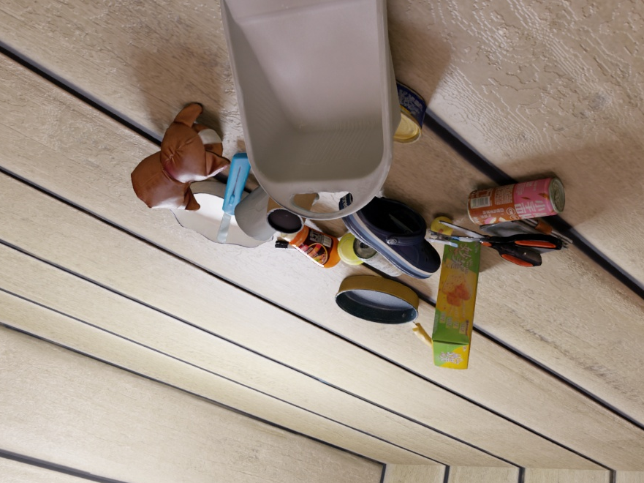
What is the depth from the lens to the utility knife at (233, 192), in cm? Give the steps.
Edges: (243, 152), (223, 243)
Physical size across the line of sight: about 16.6 cm
Apparent size = sqrt((243 - 223)^2 + (243 - 152)^2) = 93 px
Focal length: about 670 px
Depth = focal length * physical size / apparent size = 670 * 16.6 / 93 = 119.6 cm
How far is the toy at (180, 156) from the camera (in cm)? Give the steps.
Edges: (203, 107), (135, 194)
Physical size across the line of sight: about 17.9 cm
Apparent size = sqrt((203 - 135)^2 + (194 - 107)^2) = 110 px
Depth = focal length * physical size / apparent size = 670 * 17.9 / 110 = 109.0 cm
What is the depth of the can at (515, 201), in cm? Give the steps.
Edges: (467, 208), (564, 194)
Physical size across the line of sight: about 15.6 cm
Apparent size = sqrt((564 - 467)^2 + (208 - 194)^2) = 98 px
Depth = focal length * physical size / apparent size = 670 * 15.6 / 98 = 106.7 cm
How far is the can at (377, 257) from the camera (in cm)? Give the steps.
Edges: (353, 245), (400, 275)
Physical size across the line of sight: about 10.6 cm
Apparent size = sqrt((400 - 353)^2 + (275 - 245)^2) = 56 px
Depth = focal length * physical size / apparent size = 670 * 10.6 / 56 = 126.8 cm
